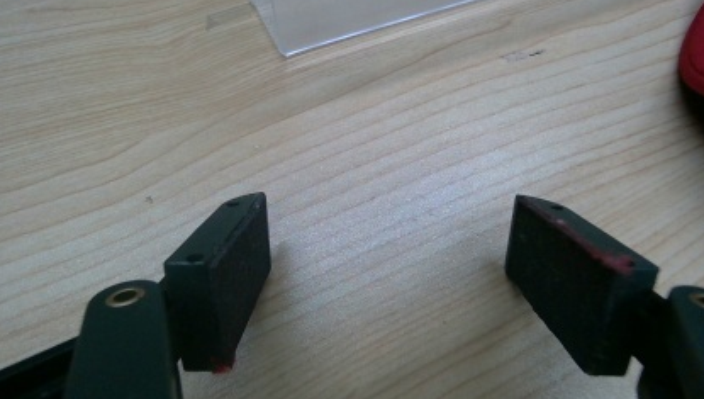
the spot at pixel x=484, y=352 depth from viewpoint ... 93 millimeters
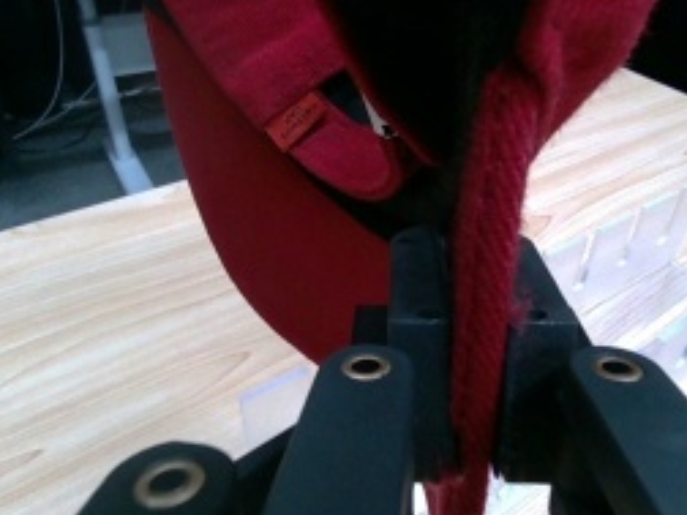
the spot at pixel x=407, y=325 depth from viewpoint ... 78 millimeters
